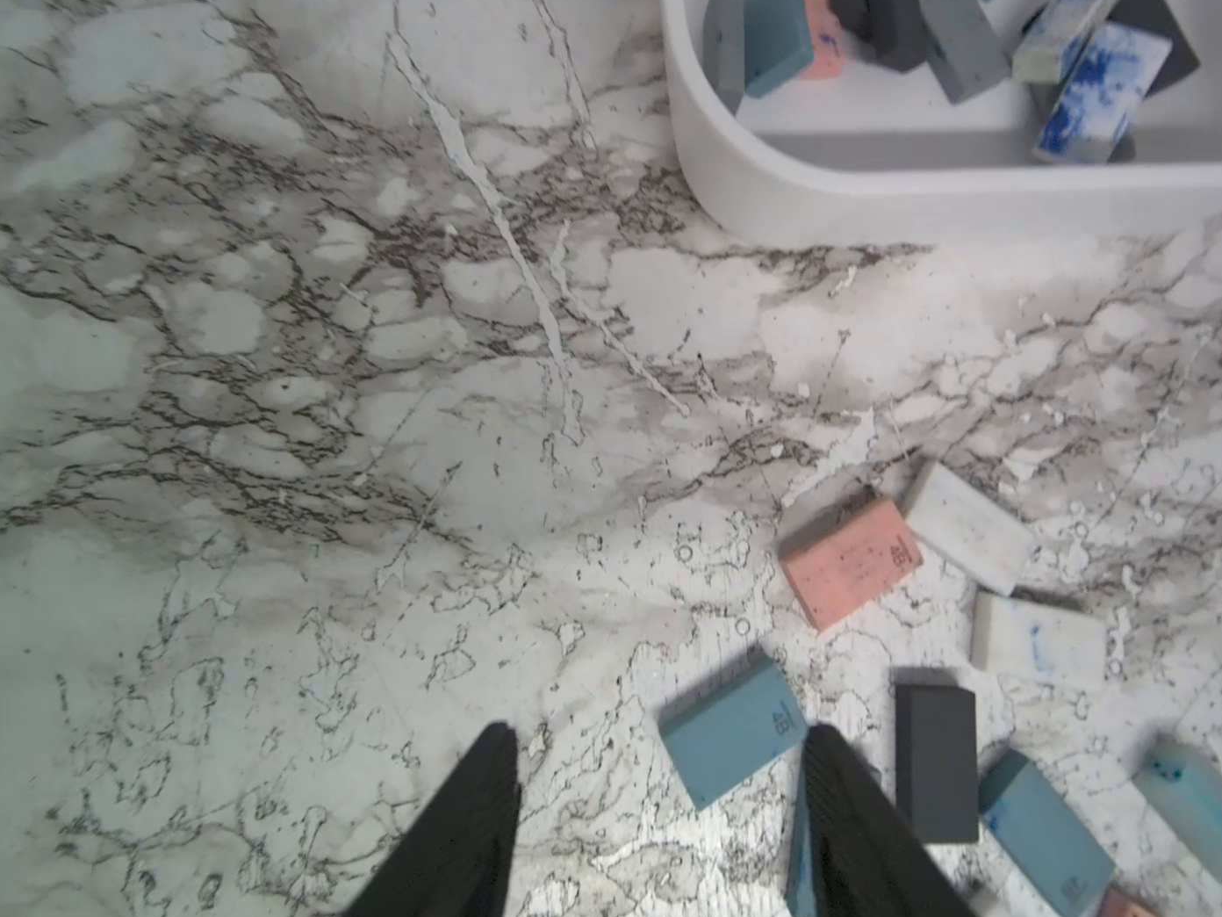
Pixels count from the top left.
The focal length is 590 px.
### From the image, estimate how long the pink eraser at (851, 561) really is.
Taking its longest dimension, the pink eraser at (851, 561) measures about 4.4 cm.

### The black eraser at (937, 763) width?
Side to side, the width of the black eraser at (937, 763) is about 2.7 cm.

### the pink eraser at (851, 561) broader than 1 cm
Yes.

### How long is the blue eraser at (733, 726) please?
The actual length of the blue eraser at (733, 726) is close to 4.2 cm.

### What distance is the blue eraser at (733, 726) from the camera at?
Measured from the camera, the blue eraser at (733, 726) is 18.7 cm away.

